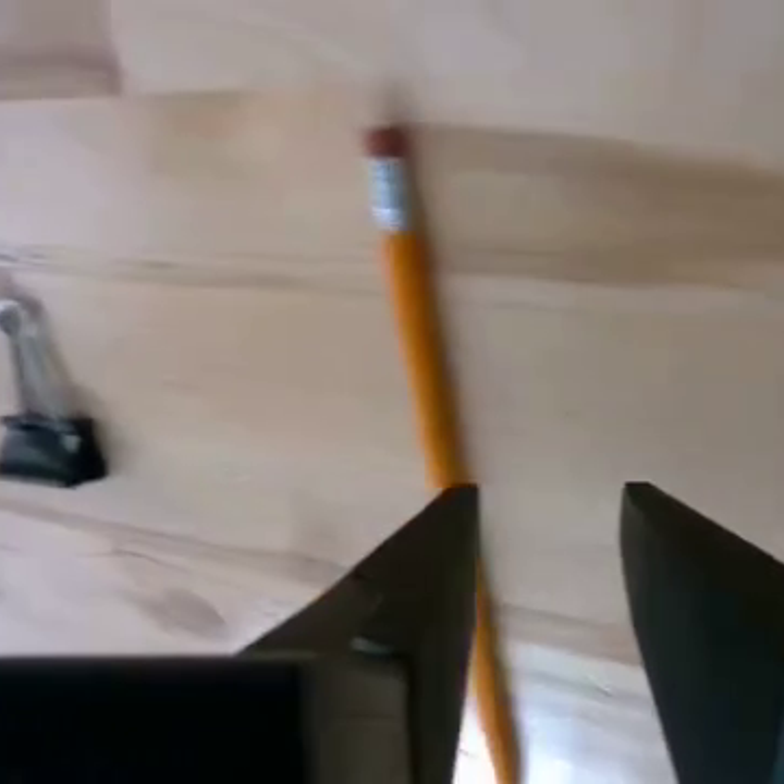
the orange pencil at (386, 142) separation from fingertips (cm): 8.6
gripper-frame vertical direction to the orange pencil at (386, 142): up
